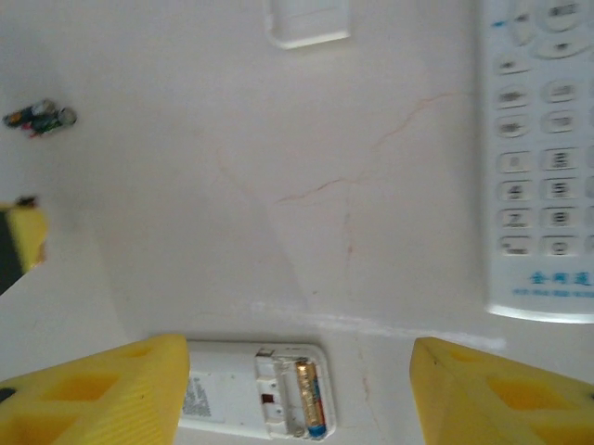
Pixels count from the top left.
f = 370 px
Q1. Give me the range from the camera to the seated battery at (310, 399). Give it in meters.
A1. That's 0.192 m.

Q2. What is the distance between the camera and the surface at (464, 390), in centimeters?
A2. The surface at (464, 390) sits about 6.6 cm away.

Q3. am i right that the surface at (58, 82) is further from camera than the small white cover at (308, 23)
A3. yes

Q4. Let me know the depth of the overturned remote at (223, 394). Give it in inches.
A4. Depth: 8.1 in.

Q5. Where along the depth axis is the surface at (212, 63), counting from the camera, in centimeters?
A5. Its depth is about 19.2 cm.

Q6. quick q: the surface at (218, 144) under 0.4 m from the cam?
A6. yes

